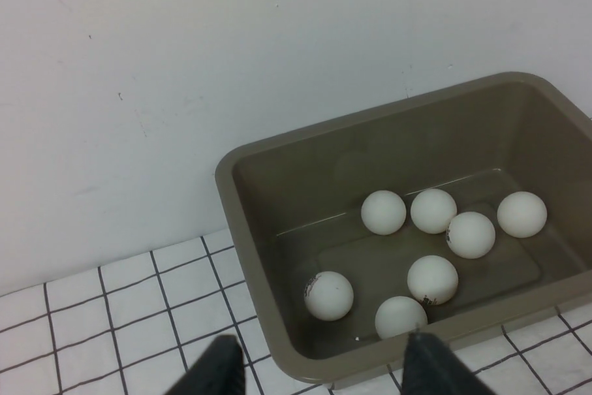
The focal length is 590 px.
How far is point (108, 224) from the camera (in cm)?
51.5
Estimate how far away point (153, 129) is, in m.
0.460
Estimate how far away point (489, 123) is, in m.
0.543
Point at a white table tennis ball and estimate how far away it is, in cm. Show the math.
Position in the image: (471, 232)
Opposite edges: (446, 235), (495, 235)
Size in pixels = 495 - 446 = 49 px
True size ≈ 3.9 cm
Distance from the camera = focal length · true size / size in pixels = 590 · 3.9 / 49 = 47.0 cm
